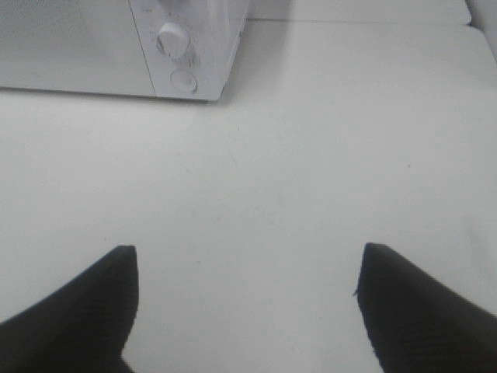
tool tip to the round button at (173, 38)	392 mm
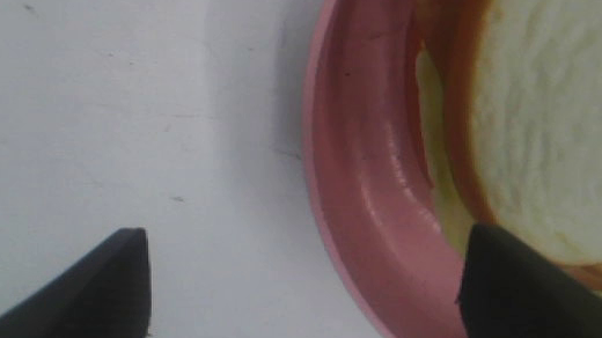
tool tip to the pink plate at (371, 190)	80 mm
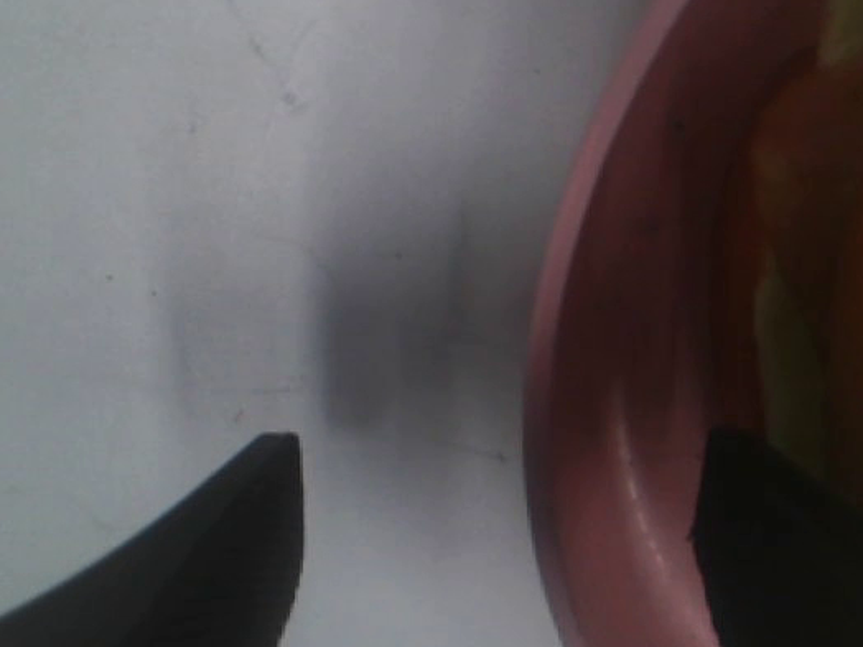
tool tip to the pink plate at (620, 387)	29 mm
